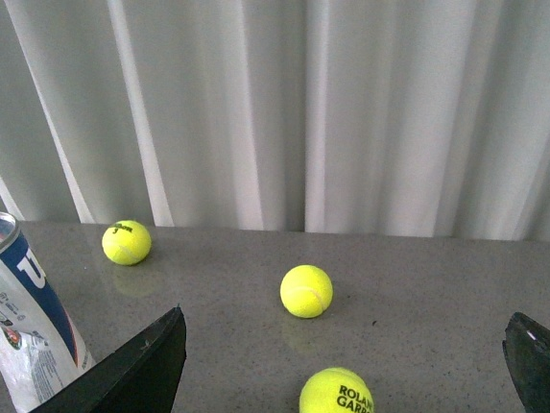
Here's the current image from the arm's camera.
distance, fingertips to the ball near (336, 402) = 259mm
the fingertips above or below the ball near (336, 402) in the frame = above
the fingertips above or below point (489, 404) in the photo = above
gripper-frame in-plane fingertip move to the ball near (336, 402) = right: 16mm, down: 220mm
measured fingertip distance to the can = 287mm
